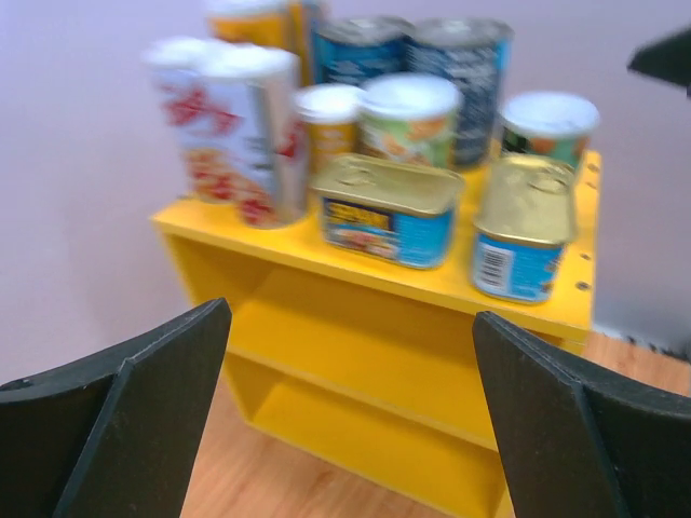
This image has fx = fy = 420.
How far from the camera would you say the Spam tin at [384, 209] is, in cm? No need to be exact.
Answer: It's about 27 cm away.
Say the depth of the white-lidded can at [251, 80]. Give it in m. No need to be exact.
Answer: The white-lidded can at [251, 80] sits about 0.27 m away.
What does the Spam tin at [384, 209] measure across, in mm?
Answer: Somewhere near 93 mm.
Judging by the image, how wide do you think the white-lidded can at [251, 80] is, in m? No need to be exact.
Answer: I'd estimate 0.06 m.
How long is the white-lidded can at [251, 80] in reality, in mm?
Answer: That's around 133 mm.
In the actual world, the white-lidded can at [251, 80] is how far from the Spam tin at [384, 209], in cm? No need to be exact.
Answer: About 12 cm.
